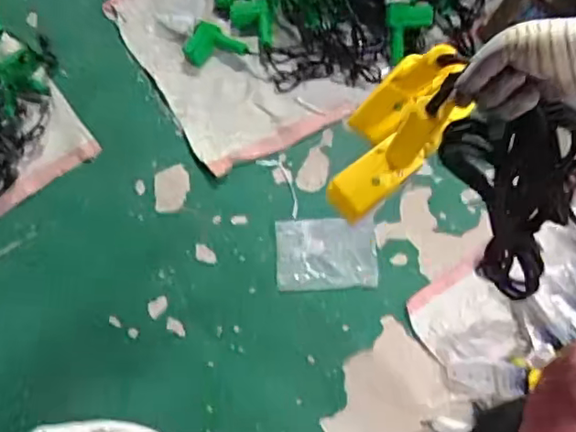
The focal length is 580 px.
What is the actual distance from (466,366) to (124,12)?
120.0 centimetres

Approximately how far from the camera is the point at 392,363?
1.229 m

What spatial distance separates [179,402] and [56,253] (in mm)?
462

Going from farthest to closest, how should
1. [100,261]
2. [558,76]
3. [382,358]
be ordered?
[100,261] → [382,358] → [558,76]

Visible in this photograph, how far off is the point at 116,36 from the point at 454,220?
98.8 cm

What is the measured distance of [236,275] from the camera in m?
1.316

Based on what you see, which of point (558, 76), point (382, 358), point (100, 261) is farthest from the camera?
point (100, 261)

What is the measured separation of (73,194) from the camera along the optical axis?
4.621 feet

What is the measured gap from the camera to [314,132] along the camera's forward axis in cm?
144.1

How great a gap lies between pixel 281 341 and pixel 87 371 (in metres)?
0.440

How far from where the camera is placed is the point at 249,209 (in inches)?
53.89

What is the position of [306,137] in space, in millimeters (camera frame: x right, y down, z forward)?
(45, -193, 1434)

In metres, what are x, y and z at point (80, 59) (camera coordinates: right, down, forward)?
(-0.539, -0.407, 1.510)

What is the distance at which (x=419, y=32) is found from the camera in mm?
1477

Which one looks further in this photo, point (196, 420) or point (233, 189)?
point (233, 189)

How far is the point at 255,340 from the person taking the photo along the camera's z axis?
126.4 cm

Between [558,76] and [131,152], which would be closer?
[558,76]

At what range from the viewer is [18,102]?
1.403 meters

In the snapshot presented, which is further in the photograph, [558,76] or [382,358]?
[382,358]

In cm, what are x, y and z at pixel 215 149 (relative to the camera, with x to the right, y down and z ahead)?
(-17.9, -16.4, 143.9)

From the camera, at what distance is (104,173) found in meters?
1.422

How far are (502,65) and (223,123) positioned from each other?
1053mm

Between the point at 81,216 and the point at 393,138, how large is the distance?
97.8cm
